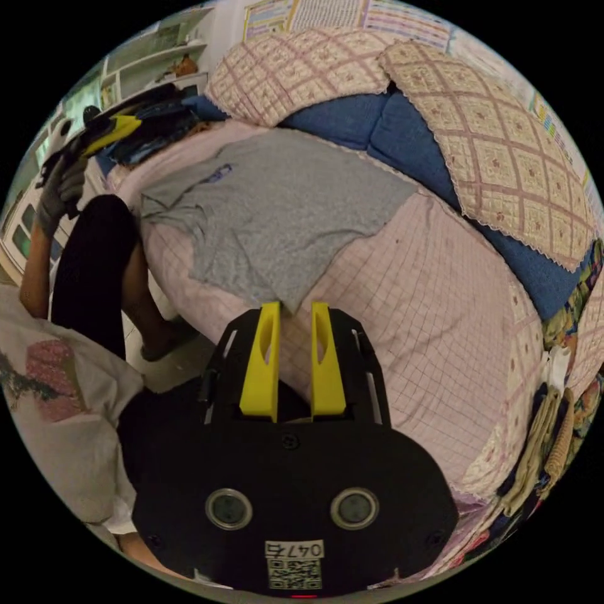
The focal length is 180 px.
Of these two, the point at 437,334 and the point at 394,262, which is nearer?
the point at 437,334

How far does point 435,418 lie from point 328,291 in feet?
0.875

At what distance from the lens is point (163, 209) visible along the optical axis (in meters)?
0.283

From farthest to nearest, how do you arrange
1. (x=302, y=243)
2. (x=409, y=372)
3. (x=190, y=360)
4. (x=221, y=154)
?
(x=190, y=360)
(x=221, y=154)
(x=302, y=243)
(x=409, y=372)

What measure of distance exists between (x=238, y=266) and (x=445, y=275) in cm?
39.8

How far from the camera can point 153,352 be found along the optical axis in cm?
56.9

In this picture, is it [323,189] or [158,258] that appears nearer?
[158,258]

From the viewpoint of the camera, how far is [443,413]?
0.196 meters

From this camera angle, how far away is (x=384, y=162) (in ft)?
1.581

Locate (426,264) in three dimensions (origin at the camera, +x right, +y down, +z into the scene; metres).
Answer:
(0.247, -0.080, 0.297)

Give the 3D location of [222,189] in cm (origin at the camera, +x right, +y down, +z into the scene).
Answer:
(-17.9, -25.2, 31.4)

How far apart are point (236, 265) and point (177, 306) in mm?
170

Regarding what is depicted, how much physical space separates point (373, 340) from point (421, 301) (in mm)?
123

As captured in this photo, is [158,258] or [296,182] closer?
[158,258]

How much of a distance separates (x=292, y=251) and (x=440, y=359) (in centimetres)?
29.8

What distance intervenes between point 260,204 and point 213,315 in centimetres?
22.4

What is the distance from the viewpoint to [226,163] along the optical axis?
0.362 meters

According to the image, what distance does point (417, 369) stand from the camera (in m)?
0.220

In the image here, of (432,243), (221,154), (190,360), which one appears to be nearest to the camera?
(432,243)

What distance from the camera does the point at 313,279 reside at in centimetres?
25.3

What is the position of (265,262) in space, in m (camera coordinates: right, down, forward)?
(-0.058, -0.062, 0.254)

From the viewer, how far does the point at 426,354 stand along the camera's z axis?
22.9 cm

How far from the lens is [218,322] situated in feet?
0.813
